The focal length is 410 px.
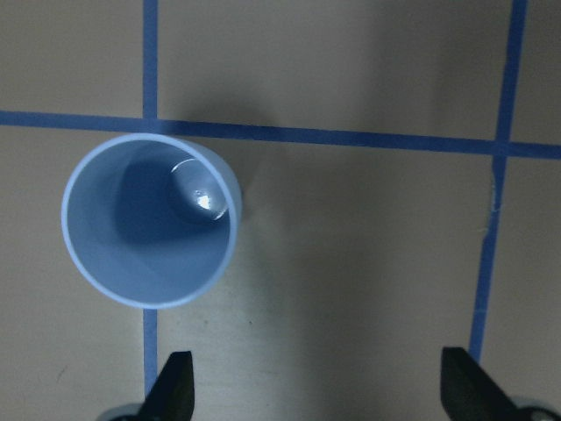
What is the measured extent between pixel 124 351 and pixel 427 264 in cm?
23.0

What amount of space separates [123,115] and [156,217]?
0.239 feet

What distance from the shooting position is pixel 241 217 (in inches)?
11.13

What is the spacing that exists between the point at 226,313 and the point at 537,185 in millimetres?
234

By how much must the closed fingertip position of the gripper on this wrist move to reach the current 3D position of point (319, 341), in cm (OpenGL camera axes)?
(1.4, -3.8, -13.8)

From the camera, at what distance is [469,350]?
29.8 cm

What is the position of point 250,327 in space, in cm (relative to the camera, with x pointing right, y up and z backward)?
(-2.4, -8.4, -29.7)

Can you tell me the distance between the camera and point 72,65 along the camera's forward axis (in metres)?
0.265

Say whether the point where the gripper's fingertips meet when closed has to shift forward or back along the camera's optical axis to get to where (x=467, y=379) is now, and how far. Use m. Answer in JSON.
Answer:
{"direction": "back", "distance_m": 0.037}

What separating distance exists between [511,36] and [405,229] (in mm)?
141

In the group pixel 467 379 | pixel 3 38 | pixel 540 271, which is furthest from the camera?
pixel 540 271

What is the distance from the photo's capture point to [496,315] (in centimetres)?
29.4

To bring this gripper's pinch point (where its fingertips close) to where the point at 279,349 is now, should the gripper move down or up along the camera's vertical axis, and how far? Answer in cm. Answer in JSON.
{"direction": "down", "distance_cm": 4.4}

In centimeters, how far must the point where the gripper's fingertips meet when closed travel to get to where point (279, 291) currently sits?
13.3

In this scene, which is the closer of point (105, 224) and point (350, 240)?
point (105, 224)

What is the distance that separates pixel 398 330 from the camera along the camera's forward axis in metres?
0.296

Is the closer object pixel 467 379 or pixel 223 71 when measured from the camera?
pixel 467 379

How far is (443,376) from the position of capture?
14.4 cm

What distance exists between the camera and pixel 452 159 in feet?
0.900

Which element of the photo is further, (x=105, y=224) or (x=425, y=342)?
(x=425, y=342)

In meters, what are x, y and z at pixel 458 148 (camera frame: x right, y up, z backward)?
(0.117, 0.043, -0.273)

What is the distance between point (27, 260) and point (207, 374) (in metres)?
0.153

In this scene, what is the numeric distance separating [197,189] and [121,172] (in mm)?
58

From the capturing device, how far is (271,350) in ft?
0.984

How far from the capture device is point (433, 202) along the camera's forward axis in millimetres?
280

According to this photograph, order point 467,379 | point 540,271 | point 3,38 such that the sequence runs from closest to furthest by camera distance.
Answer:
point 467,379 → point 3,38 → point 540,271

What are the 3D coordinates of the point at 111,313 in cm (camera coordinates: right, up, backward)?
(-12.5, -7.4, -29.6)
